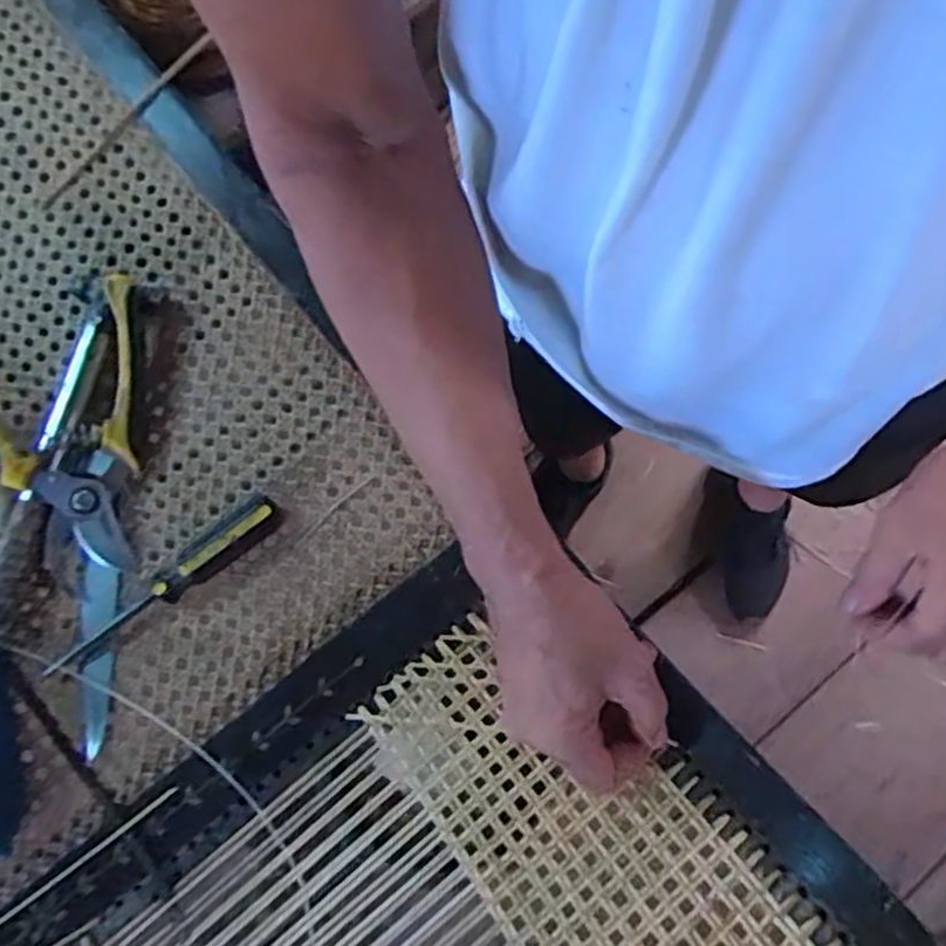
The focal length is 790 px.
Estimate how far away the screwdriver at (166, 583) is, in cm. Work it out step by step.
Opposite edges: (45, 676), (275, 503)
Actual span parallel to the image plane ≈ 17.7 cm
Span in pixels = √((275 − 45)² + (676 − 503)²) = 288 px
Distance from the camera = focal length × actual span ÷ span in pixels = 790 × 17.7 ÷ 288 = 48.6 cm
